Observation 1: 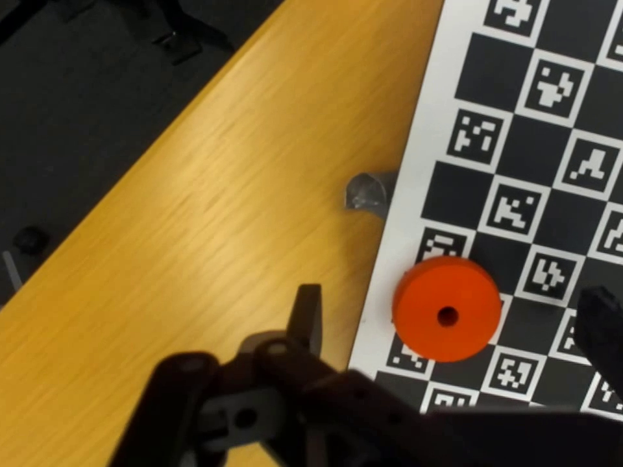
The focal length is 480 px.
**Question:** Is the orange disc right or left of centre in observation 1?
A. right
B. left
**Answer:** A

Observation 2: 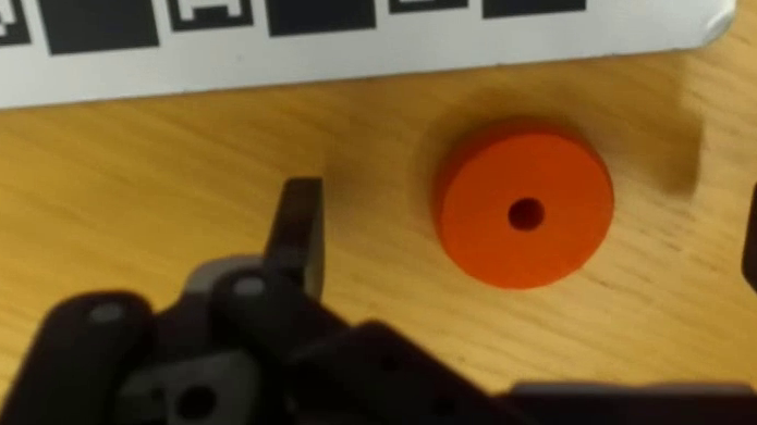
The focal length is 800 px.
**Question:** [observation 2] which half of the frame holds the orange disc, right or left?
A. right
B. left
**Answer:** A

